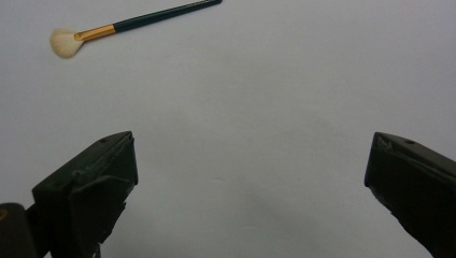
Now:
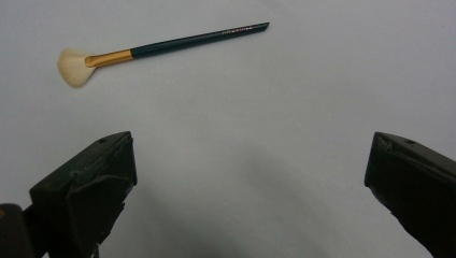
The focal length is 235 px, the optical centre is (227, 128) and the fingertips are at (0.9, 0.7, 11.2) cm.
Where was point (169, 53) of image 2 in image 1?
[146, 26]
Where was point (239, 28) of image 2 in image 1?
[199, 2]
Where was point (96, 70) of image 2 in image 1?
[84, 43]
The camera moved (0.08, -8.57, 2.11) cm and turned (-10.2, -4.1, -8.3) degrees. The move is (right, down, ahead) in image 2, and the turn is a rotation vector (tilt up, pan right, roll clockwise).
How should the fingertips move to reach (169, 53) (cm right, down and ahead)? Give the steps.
Match in image 1: (146, 26)
Lens distortion: small
Corrected for the turn = (146, 26) rotated by (10.2, 4.1, 8.3) degrees = (177, -36)
Parallax in y = -36 - 53 = -89 px
Pixels from centre = -36 - 128 = -164 px
Depth = (focal length · move down - pixels from centre · move ahead) / parallax = (235 · (-8.57) - (-164) · 2.11) / (-89) = (-2013.95 - (-346.04)) / (-89) = -1667.91 / (-89) = 18.7 cm
Right of the camera = (x - centre x) · depth / focal length = (169 - 227) · 18.7 / 235 = -4.6 cm
Down from the camera = (y - centre y) · depth / focal length = (53 - 128) · 18.7 / 235 = -6.0 cm
From the fingertips = (right, down, depth) - fingertips = (-4.6, -6.0, 18.7) - (0.9, 0.7, 11.2) = (-5.5, -6.7, 7.5) cm
Between the fingers? no
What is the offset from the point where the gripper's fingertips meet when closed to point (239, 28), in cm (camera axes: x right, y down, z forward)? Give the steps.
Match in image 1: (199, 2)
Lens distortion: small
Corrected for the turn = (199, 2) rotated by (10.2, 4.1, 8.3) degrees = (237, -59)
Parallax in y = -59 - 28 = -87 px
Pixels from centre = -59 - 128 = -187 px
Depth = (focal length · move down - pixels from centre · move ahead) / parallax = (235 · (-8.57) - (-187) · 2.11) / (-87) = (-2013.95 - (-394.57)) / (-87) = -1619.38 / (-87) = 18.6 cm
Right of the camera = (x - centre x) · depth / focal length = (239 - 227) · 18.6 / 235 = 0.9 cm
Down from the camera = (y - centre y) · depth / focal length = (28 - 128) · 18.6 / 235 = -7.9 cm
From the fingertips = (right, down, depth) - fingertips = (0.9, -7.9, 18.6) - (0.9, 0.7, 11.2) = (0.0, -8.6, 7.4) cm
Between the fingers? no
